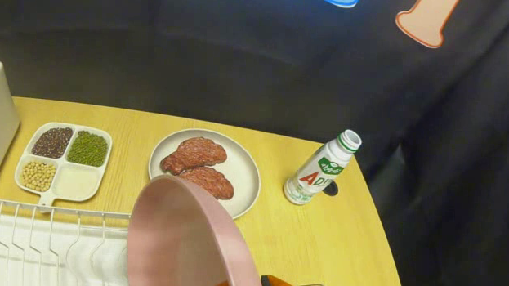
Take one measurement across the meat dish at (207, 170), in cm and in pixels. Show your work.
Real size ≈ 9.0 cm
Opposite edges: (190, 169), (233, 194)
Apparent size = √((233 - 190)² + (194 - 169)²) = 50 px
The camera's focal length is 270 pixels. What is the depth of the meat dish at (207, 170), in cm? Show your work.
Distance from the camera = focal length × real size / apparent size = 270 × 9.0 / 50 = 48.6 cm
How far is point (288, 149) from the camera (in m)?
0.63
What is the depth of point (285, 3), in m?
0.39
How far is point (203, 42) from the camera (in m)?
0.44
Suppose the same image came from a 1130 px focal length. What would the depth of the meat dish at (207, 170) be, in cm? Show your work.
Distance from the camera = focal length × real size / apparent size = 1130 × 9.0 / 50 = 203.4 cm
